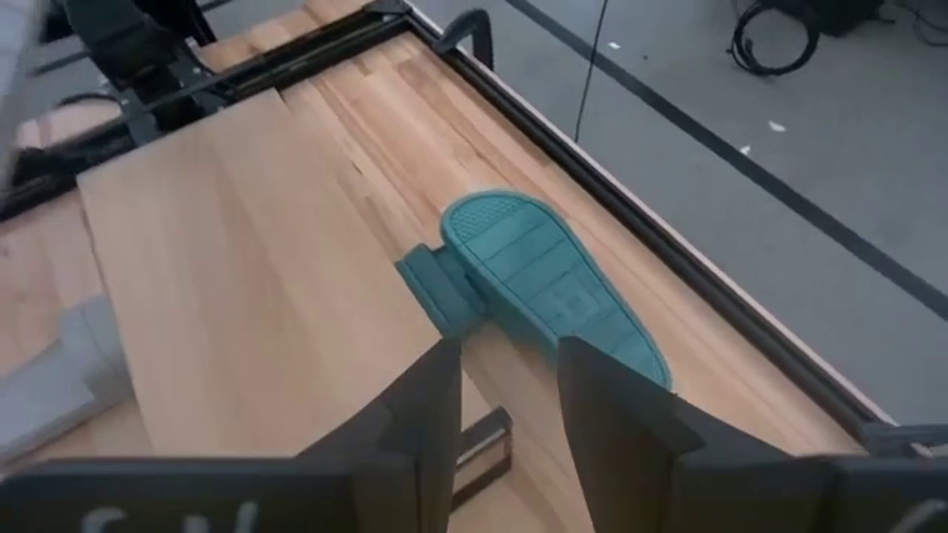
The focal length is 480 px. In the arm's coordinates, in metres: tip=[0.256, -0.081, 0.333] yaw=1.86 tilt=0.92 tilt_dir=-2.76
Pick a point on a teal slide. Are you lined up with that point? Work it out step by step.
Teal slide: at (522, 274)
Where the gripper would land if lowered straight down: (533, 508)
Offset right in the image ≈ 0.002 m
Offset up in the image ≈ 0.179 m
Image right, in the arm's axes = (cos(yaw), sin(yaw)) = (cos(1.86), sin(1.86)) = (-0.285, 0.958)
Image up, in the arm's axes = (-sin(yaw), cos(yaw)) = (-0.958, -0.285)
Move = offset right · image right + offset up · image up = 0.002 · (-0.285, 0.958) + 0.179 · (-0.958, -0.285) = (-0.172, -0.049) m
Target = tip + move = (0.256, -0.081) + (-0.172, -0.049) = (0.084, -0.130) m
Distance to move = √((-0.172)² + (-0.049)²) = 0.179 m
Lined up (within 0.02 m)? 0.179 ≥ 0.02, so no
